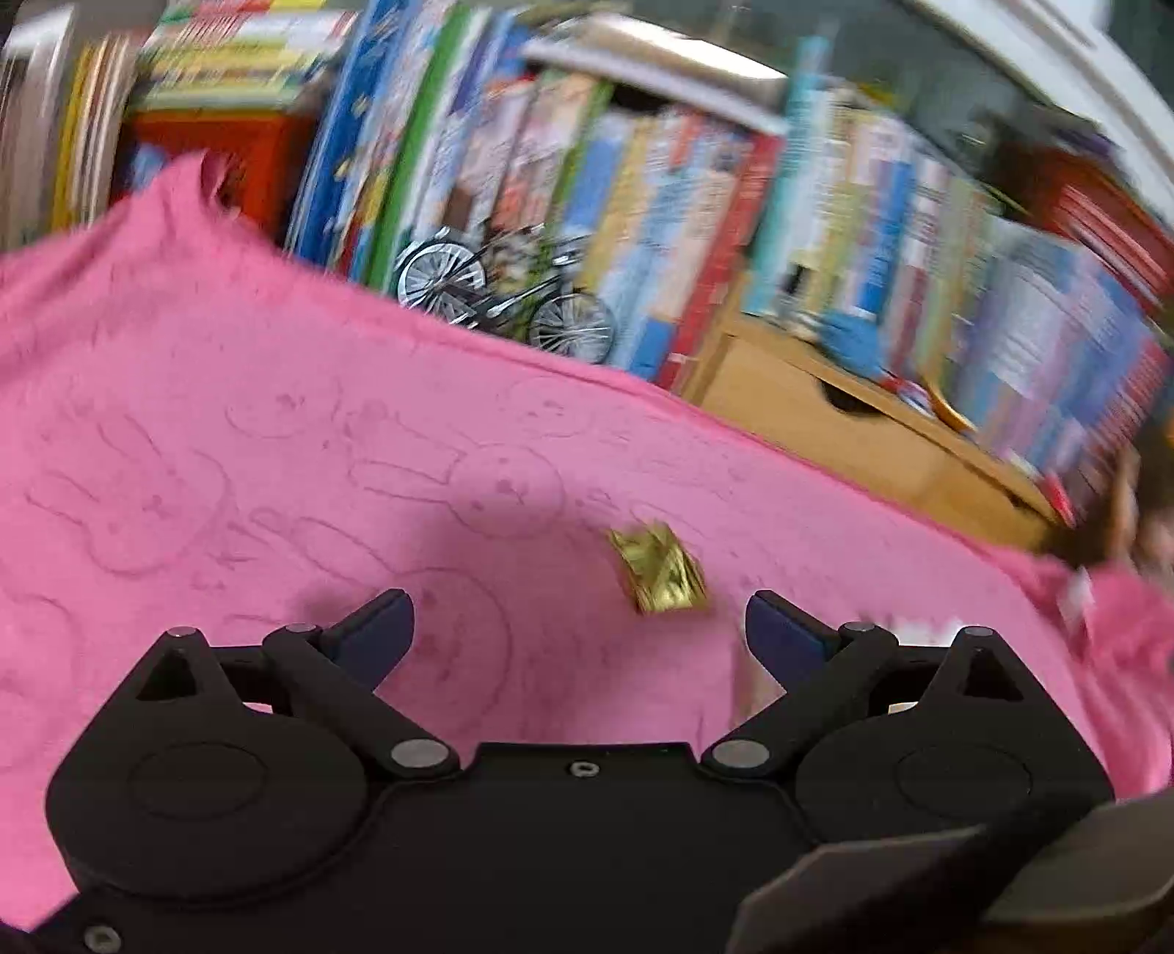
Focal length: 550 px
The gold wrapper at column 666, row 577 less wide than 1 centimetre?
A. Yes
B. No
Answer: B.
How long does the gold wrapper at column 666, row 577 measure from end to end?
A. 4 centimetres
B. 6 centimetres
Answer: A.
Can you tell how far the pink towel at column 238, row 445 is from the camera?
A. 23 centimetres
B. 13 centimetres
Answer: A.
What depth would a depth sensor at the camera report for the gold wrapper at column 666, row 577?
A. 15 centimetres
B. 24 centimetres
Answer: B.
